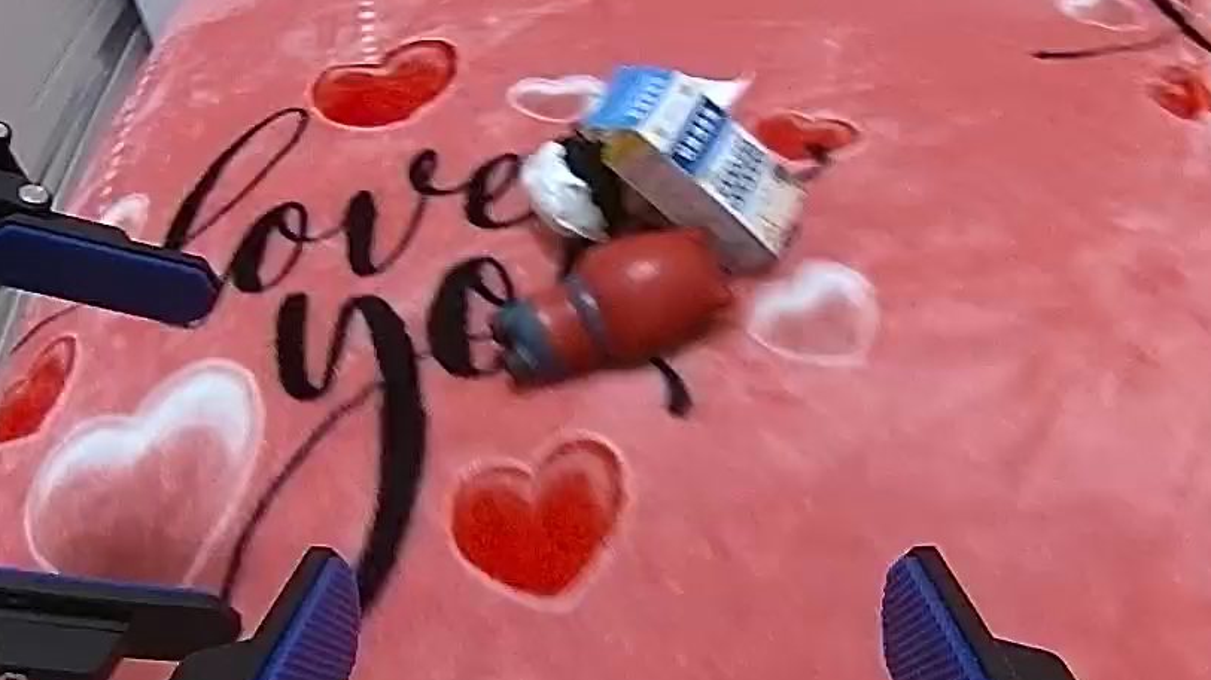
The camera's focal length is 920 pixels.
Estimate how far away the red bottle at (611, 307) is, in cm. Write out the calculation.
Physical size ≈ 7.9 cm
Opposite edges: (506, 353), (718, 262)
Size in the image = sqrt((718 - 506)^2 + (353 - 262)^2) = 231 px
Distance = focal length * physical size / size in the image = 920 * 7.9 / 231 = 31.5 cm
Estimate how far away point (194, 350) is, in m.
0.346
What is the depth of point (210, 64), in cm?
54.3
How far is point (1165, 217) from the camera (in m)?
0.336
